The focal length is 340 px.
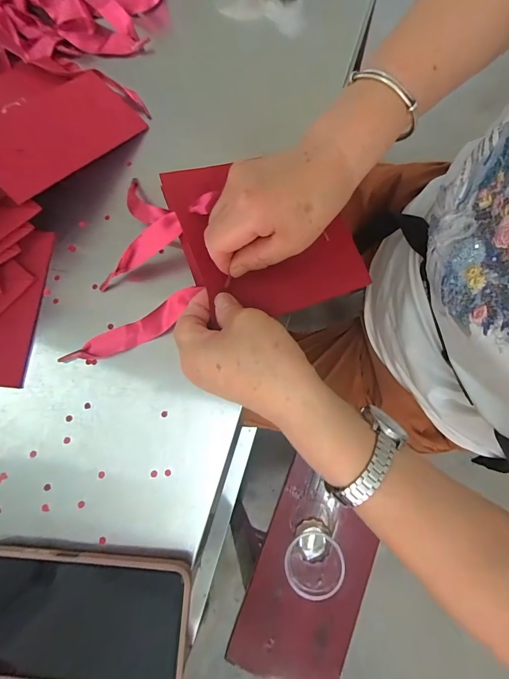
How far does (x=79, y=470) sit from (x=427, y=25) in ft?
1.343

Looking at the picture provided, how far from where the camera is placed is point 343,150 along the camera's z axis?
21.3 cm

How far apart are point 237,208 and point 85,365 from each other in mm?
189

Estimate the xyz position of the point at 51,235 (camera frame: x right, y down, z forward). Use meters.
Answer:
(-0.184, -0.097, 0.314)

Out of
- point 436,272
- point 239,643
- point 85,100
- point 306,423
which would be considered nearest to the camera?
point 306,423

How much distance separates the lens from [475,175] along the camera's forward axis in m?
0.245

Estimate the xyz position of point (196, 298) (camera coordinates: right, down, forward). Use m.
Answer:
(-0.043, -0.032, 0.258)

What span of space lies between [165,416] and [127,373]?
0.161 feet

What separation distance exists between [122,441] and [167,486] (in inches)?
1.98

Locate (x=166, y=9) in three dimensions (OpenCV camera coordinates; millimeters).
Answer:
(-96, -363, 350)

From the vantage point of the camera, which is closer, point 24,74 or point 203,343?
point 203,343

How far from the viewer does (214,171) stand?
283 millimetres

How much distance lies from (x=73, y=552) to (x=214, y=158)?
18.41 inches

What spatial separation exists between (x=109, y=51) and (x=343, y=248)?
324mm

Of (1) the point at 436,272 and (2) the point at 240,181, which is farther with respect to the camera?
(1) the point at 436,272

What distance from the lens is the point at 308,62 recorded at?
1.342 feet

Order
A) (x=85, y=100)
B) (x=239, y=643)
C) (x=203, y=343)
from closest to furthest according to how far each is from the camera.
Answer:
(x=203, y=343)
(x=85, y=100)
(x=239, y=643)

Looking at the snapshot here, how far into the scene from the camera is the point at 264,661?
49.6 cm

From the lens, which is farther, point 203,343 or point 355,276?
point 355,276

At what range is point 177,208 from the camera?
272mm

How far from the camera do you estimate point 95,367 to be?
29.9cm

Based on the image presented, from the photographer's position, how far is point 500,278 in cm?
22.2

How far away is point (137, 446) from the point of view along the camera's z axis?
28.5 centimetres
